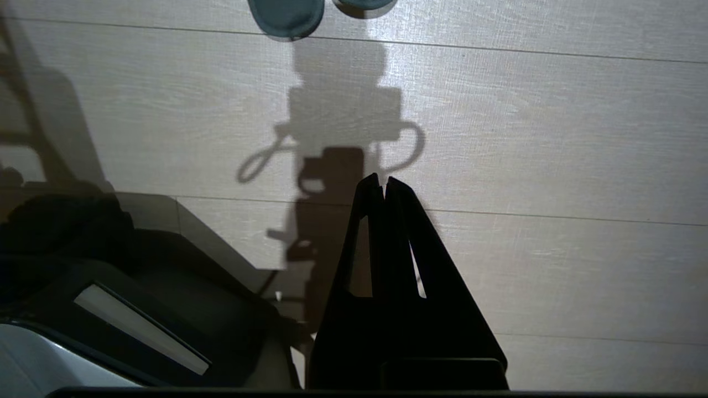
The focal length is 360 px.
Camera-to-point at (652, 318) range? Looks like 52.7cm.
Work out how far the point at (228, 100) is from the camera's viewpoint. Around 41.0cm.
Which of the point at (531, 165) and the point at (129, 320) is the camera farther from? The point at (531, 165), by depth.
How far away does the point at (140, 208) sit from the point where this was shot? Maybe 46.0cm.
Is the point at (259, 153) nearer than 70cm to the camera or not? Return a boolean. True
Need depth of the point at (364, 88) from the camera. That's 40.5cm.
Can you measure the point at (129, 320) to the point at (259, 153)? Around 22.7cm.
